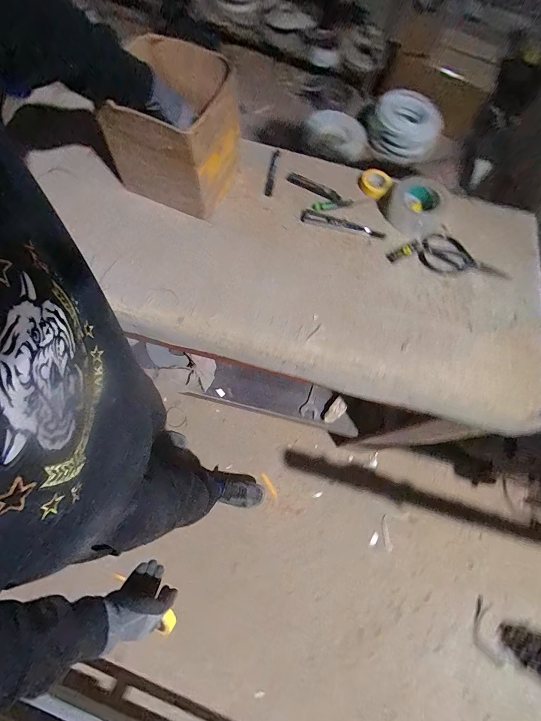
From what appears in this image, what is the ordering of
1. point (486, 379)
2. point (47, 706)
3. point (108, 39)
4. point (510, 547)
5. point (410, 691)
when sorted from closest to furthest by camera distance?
1. point (108, 39)
2. point (486, 379)
3. point (47, 706)
4. point (410, 691)
5. point (510, 547)

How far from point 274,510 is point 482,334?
3.524 ft

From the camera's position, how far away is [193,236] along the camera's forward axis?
2.102 feet

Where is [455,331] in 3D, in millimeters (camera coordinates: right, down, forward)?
(360, -56, 622)

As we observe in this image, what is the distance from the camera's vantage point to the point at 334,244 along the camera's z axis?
67.2 cm

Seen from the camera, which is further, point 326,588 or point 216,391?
point 326,588

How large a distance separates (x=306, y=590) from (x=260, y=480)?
47.5 centimetres

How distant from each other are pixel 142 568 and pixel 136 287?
51.1cm

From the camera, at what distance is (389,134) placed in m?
1.831

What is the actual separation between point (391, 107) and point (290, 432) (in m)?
1.873

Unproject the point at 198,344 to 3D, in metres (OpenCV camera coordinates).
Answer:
(-0.140, -0.030, 0.621)

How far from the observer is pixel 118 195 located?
2.120ft

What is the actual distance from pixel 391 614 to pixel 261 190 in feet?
5.435

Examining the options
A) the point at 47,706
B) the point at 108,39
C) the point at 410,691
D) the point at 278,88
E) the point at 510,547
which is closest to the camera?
the point at 108,39

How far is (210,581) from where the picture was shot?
1.324 meters

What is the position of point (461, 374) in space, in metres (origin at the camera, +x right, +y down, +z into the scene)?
(0.355, 0.027, 0.593)

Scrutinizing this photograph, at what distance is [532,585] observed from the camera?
1371 millimetres

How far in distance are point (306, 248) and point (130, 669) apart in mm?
1543

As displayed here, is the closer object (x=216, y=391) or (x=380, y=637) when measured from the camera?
(x=216, y=391)

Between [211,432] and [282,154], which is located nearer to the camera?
[282,154]

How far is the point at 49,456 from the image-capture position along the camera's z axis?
0.235m

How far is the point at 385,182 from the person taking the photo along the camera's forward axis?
28.19 inches

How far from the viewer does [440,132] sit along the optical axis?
5.688ft
